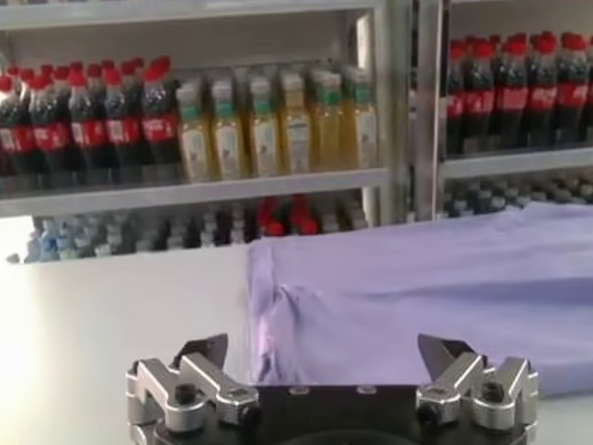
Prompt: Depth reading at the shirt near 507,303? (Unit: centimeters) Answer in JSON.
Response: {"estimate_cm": 36.4}

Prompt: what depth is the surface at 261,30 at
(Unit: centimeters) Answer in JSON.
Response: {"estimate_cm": 122.3}

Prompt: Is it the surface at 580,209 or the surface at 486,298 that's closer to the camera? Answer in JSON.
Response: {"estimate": "surface at 486,298"}

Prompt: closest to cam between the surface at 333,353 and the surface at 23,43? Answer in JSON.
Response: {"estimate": "surface at 333,353"}

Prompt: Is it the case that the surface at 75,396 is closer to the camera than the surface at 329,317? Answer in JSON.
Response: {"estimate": true}

